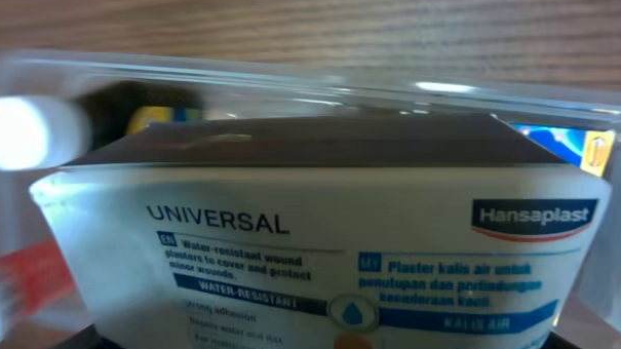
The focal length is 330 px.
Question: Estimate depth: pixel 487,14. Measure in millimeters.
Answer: 194 millimeters.

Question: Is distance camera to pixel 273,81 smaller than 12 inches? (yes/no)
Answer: Yes.

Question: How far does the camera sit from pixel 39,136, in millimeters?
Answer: 134 millimeters.

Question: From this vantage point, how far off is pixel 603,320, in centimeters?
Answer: 21.2 centimeters.

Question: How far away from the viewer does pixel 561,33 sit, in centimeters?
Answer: 18.8 centimeters.

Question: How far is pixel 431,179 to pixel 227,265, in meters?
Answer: 0.032 meters.

